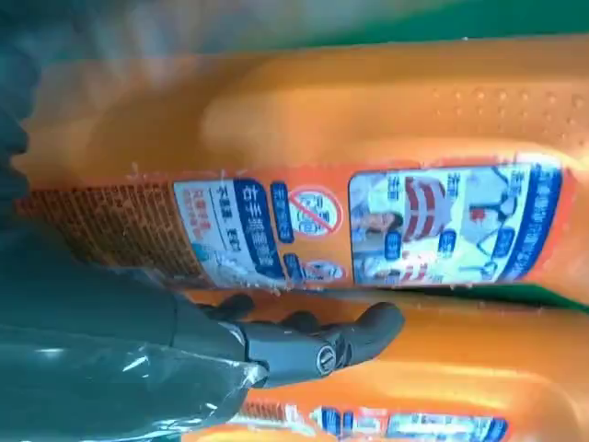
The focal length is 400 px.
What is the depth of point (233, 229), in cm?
12.1
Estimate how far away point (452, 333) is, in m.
0.154
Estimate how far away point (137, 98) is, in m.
0.111
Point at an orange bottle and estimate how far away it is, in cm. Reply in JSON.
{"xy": [463, 161], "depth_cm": 10.3}
